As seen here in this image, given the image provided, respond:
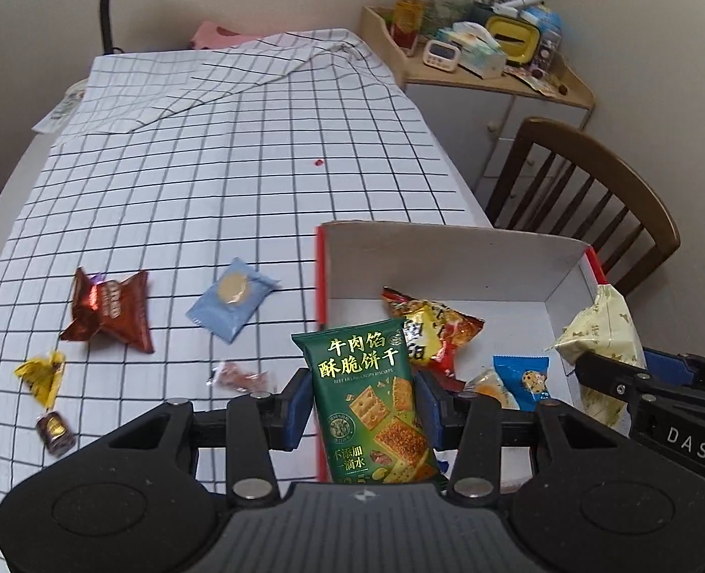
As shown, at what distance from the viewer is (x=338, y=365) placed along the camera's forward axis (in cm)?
14.4

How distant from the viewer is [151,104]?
0.58 metres

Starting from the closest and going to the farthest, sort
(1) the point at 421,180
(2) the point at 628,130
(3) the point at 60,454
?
(3) the point at 60,454, (1) the point at 421,180, (2) the point at 628,130

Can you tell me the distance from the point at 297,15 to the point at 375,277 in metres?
0.84

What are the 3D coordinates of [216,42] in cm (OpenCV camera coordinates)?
(-33.9, -59.8, 74.2)

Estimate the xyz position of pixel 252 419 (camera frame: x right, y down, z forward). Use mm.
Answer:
(-25, 33, 87)

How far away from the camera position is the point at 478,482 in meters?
0.06

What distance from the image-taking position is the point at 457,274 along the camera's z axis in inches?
14.71

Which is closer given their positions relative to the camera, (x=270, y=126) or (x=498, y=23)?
(x=270, y=126)

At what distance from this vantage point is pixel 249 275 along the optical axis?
1.245 feet

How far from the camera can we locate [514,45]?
0.80 m

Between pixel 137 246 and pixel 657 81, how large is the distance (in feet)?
3.70

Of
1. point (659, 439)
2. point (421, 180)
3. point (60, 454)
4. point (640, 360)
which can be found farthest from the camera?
point (421, 180)

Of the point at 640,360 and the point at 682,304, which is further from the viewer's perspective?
the point at 682,304

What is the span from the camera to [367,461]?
0.14 meters

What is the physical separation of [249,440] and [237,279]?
0.32 m

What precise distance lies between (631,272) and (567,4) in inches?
33.06

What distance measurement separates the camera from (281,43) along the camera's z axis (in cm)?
72.8

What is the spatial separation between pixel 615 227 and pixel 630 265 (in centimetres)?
10.4

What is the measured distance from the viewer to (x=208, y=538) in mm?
47

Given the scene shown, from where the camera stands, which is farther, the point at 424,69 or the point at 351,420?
the point at 424,69

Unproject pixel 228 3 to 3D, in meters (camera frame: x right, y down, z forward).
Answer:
(-0.320, -0.716, 0.718)

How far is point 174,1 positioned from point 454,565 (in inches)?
42.64
